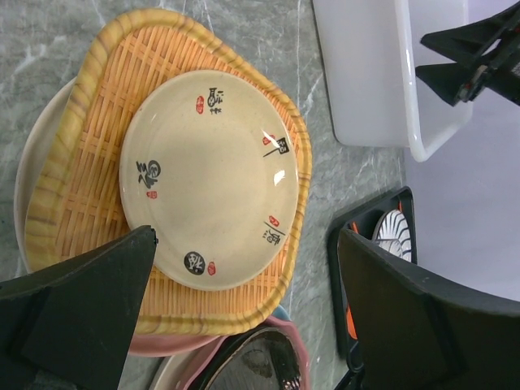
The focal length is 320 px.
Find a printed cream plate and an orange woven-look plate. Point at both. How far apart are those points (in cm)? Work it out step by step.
Printed cream plate: at (208, 175), depth: about 22.5 cm
Orange woven-look plate: at (147, 46), depth: about 19.0 cm
Offset in the image plane: about 8.1 cm
Depth offset = 22.5 - 19.0 = 3.5 cm
Distance = sqrt(offset in the image plane^2 + depth offset^2) = sqrt(8.1^2 + 3.5^2) = 8.8 cm
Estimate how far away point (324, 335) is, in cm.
46.1
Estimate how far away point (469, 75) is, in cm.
47.6
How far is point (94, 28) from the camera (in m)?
0.227
